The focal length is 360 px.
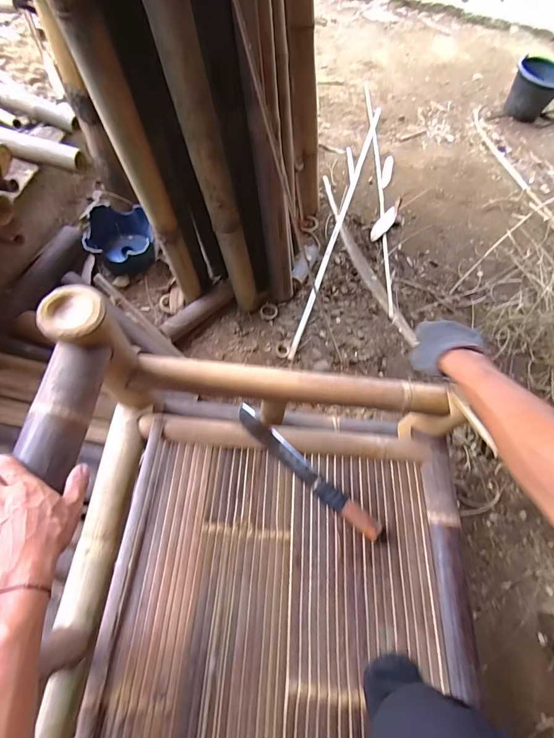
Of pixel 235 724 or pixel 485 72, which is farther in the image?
pixel 485 72

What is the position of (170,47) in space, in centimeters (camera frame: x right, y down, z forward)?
(-17.8, -54.1, 60.0)

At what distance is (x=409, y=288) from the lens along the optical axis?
1336mm

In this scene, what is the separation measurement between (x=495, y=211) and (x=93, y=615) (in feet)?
6.31

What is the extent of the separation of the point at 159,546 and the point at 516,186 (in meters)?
1.98

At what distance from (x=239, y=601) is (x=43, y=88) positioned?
5.720 ft

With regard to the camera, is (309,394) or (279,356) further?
(279,356)

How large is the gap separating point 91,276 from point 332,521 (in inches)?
41.87

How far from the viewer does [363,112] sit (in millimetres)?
1770

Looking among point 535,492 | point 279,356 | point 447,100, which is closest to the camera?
point 535,492

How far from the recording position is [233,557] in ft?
2.05

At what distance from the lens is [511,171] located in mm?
1635

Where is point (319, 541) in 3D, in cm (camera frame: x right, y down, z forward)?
(7.8, 31.4, 64.9)

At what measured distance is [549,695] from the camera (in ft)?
2.77

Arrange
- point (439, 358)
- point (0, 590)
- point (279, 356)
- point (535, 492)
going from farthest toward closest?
point (279, 356) > point (439, 358) > point (535, 492) > point (0, 590)

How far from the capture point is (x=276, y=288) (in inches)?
47.16

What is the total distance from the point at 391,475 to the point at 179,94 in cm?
83.2

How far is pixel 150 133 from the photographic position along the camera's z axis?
2.621 ft

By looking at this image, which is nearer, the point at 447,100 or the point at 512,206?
the point at 512,206

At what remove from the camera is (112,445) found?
2.226ft

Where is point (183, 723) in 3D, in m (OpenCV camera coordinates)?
(-0.135, 0.512, 0.516)

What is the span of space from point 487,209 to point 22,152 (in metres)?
1.75

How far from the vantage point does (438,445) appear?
0.73m
